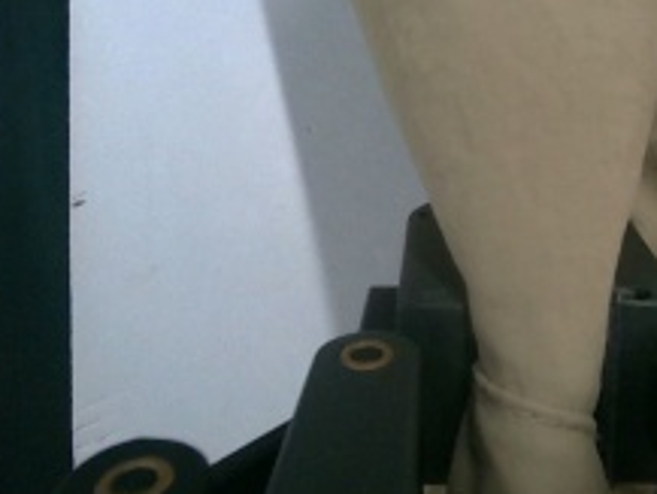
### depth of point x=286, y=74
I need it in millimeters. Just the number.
161

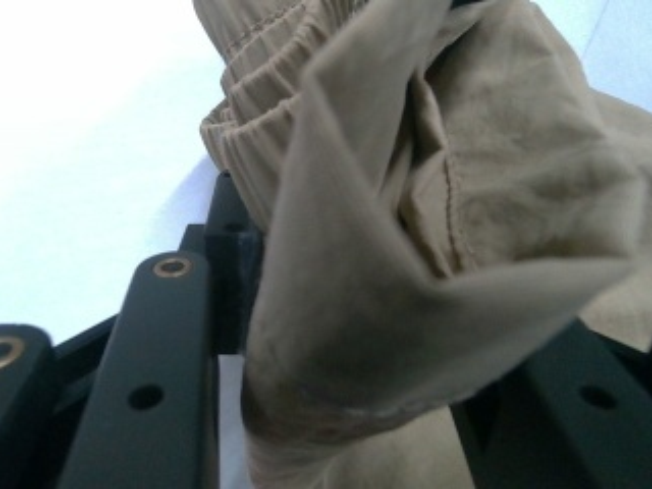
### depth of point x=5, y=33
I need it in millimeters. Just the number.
146

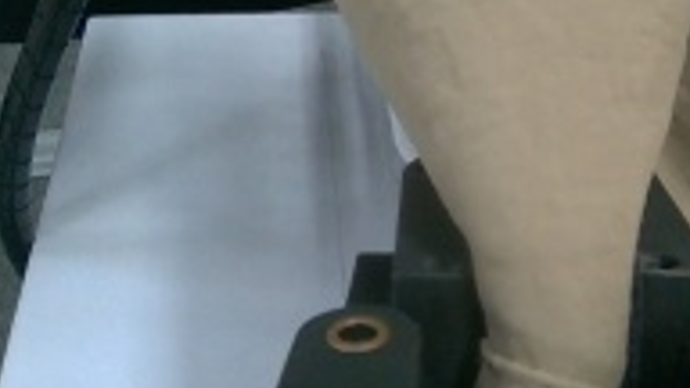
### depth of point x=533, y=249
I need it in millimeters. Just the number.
78

